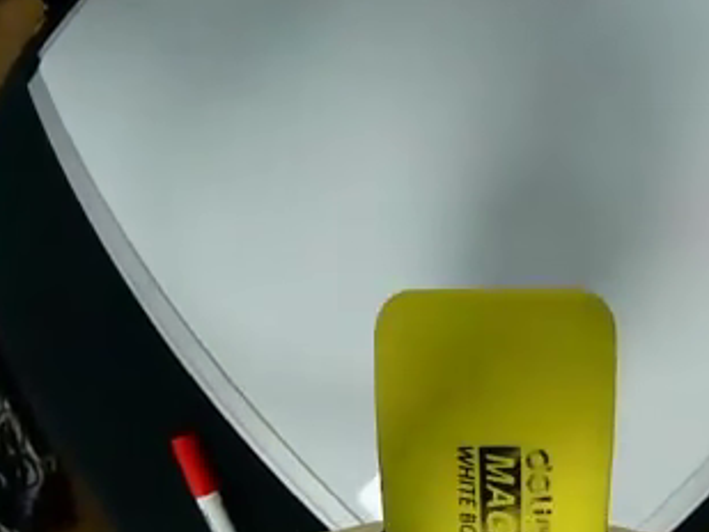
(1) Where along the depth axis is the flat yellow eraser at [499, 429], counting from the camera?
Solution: 8.0 centimeters
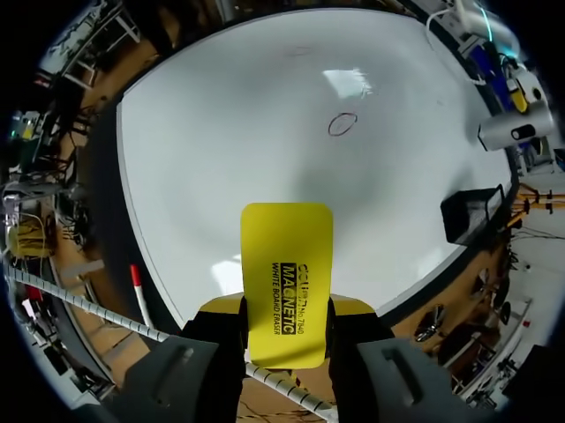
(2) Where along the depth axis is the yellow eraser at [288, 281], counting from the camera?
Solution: 8.7 centimeters
